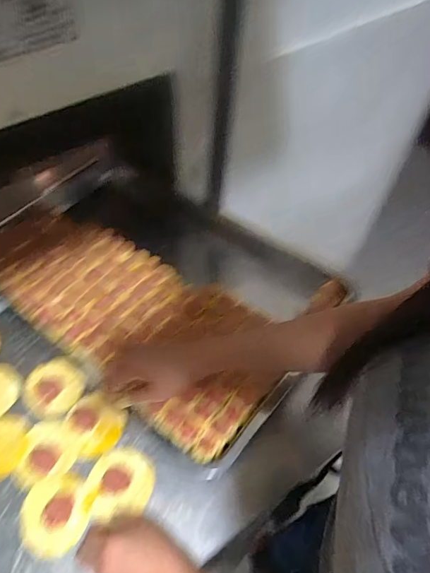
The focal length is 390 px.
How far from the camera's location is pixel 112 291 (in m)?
0.631

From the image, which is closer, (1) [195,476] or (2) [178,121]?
(1) [195,476]

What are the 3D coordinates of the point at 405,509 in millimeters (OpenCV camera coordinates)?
(89, 107, 192)

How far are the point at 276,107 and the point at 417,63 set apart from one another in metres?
0.384

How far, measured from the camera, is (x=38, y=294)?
0.613m

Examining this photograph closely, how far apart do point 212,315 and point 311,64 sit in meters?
0.520

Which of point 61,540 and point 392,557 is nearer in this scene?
point 392,557

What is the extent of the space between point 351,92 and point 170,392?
2.638ft

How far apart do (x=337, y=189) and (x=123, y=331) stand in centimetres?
81.5

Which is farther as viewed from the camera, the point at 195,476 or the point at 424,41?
the point at 424,41

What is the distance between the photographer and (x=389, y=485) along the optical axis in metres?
0.208

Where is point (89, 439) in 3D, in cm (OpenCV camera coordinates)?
(-16.9, 20.6, 49.4)

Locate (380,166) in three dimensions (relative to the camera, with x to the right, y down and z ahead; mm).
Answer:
(445, -322, 1196)

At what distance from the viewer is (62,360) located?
54.7cm

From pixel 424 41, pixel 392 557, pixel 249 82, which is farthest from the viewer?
pixel 424 41

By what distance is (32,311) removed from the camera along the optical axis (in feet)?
1.944

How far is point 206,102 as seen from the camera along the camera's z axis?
0.707 meters

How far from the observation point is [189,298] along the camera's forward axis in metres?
0.631

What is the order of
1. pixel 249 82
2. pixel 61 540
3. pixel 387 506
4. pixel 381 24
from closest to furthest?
pixel 387 506, pixel 61 540, pixel 249 82, pixel 381 24

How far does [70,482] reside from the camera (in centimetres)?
45.8

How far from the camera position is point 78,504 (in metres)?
0.443

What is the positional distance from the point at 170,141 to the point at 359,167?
0.605 metres

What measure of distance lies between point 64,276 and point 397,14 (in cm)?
79.1
